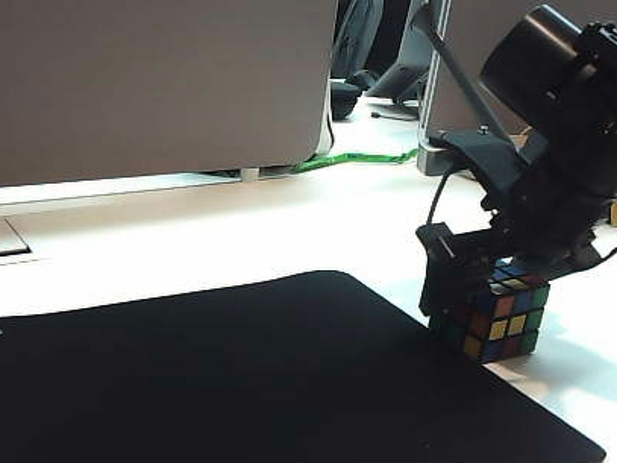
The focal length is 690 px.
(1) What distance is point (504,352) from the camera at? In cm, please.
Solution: 51.8
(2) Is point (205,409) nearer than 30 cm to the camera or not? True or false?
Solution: false
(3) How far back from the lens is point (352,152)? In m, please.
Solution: 1.038
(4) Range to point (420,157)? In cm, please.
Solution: 108.1
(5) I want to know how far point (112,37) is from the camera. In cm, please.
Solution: 70.7
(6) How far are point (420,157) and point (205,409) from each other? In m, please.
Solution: 0.746
